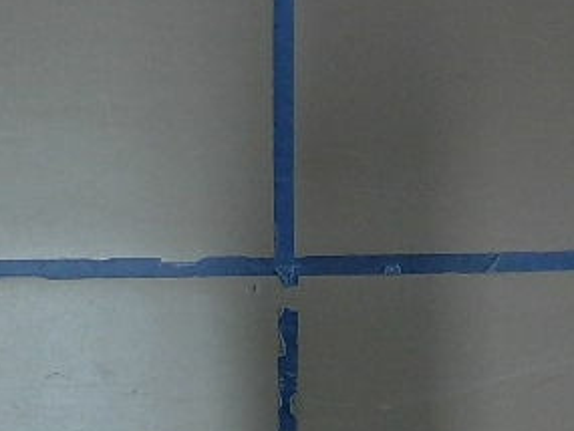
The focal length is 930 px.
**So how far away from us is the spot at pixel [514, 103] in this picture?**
47.3 centimeters

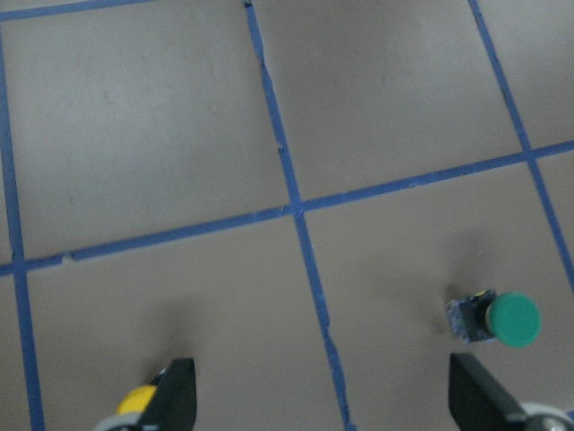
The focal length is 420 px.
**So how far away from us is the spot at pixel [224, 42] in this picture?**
41.1 centimeters

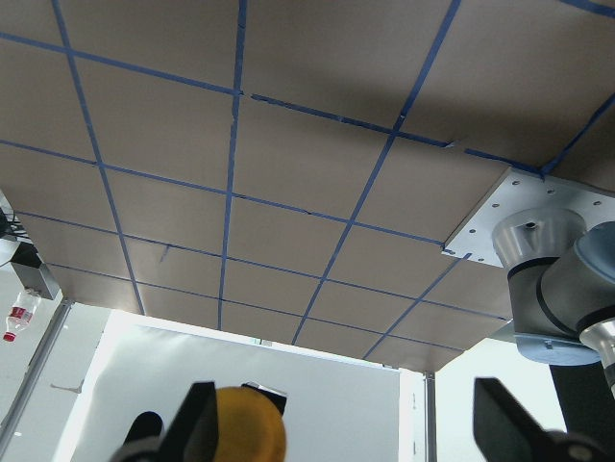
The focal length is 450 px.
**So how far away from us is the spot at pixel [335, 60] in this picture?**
58.3 centimeters

